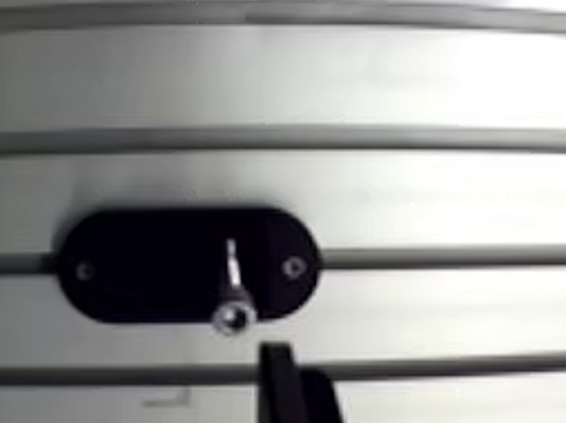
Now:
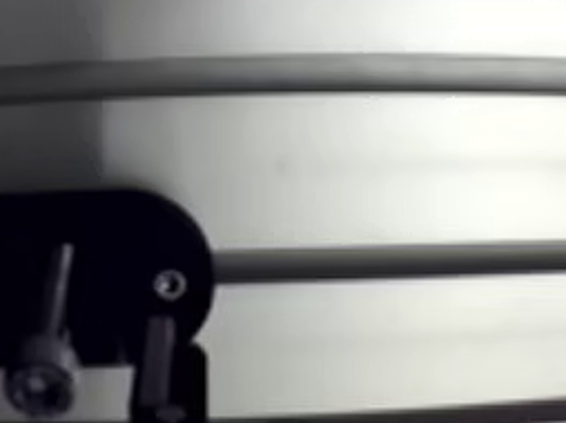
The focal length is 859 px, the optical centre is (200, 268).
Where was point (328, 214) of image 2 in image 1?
[391, 227]
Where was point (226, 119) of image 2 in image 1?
[330, 165]
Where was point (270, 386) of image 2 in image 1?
[350, 341]
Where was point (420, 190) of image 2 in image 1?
[448, 212]
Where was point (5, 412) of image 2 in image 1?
[171, 359]
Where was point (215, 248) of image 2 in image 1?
[321, 247]
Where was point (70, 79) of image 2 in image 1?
[231, 136]
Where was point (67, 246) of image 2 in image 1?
[231, 240]
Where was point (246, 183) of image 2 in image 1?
[341, 206]
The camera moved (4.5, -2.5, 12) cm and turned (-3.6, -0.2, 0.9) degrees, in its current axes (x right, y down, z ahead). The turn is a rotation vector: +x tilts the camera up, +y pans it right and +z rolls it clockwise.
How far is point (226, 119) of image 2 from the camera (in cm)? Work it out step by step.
In image 1: (330, 165)
Lens distortion: small
With the camera's turn undone = (330, 165) rotated by (3.6, 0.2, -0.9) degrees = (332, 108)
Parallax in x = 332 - 226 = 106 px
Pixels from centre = 332 - 200 = 132 px
Depth = (focal length · move right - pixels from centre · move ahead) / parallax = (859 · 4.5 - 132 · 12) / 106 = (3865.5 - 1584) / 106 = 2281.5 / 106 = 21.5 cm
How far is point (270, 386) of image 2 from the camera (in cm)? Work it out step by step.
In image 1: (350, 341)
Lens distortion: small
With the camera's turn undone = (350, 341) rotated by (3.6, 0.2, -0.9) degrees = (353, 285)
Parallax in y = 285 - 386 = -101 px
Pixels from centre = 285 - 268 = 17 px
Depth = (focal length · move down - pixels from centre · move ahead) / parallax = (859 · (-2.5) - 17 · 12) / (-101) = (-2147.5 - 204) / (-101) = -2351.5 / (-101) = 23.3 cm
